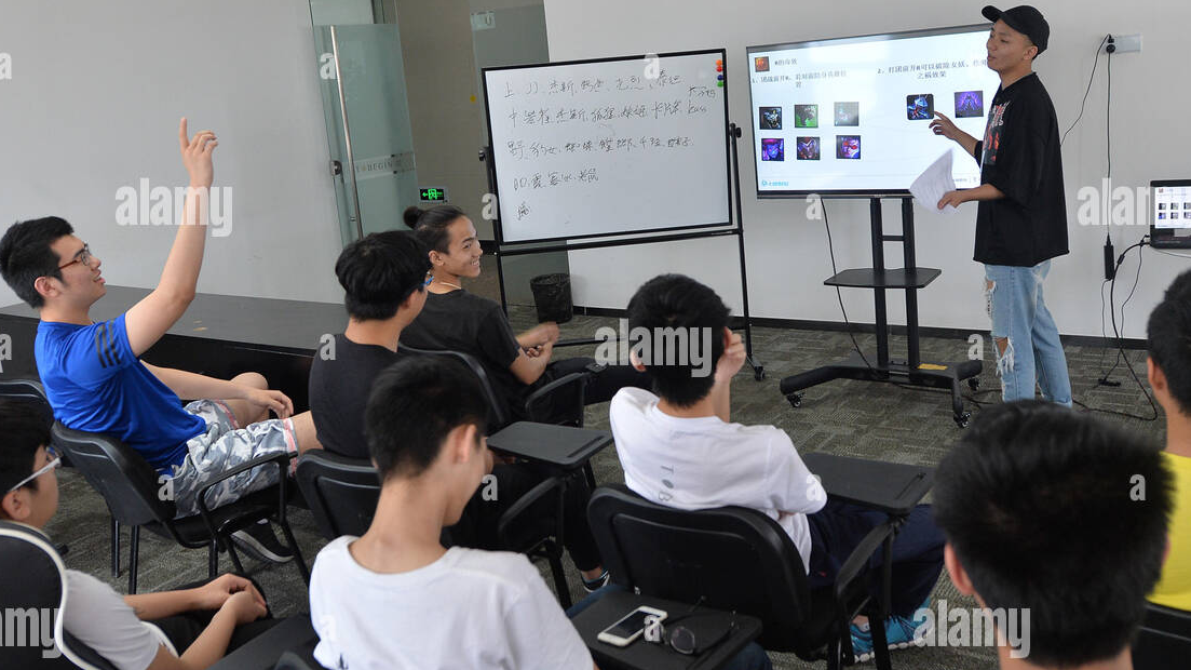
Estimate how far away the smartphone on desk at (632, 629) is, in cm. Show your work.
Edge pixels: (596, 636), (663, 625)
True size ≈ 11.3 cm
Size in pixels = √((663 − 596)² + (636 − 625)²) = 68 px
Focal length ≈ 1020 px
Depth = focal length × true size / size in pixels = 1020 × 11.3 / 68 = 169.5 cm
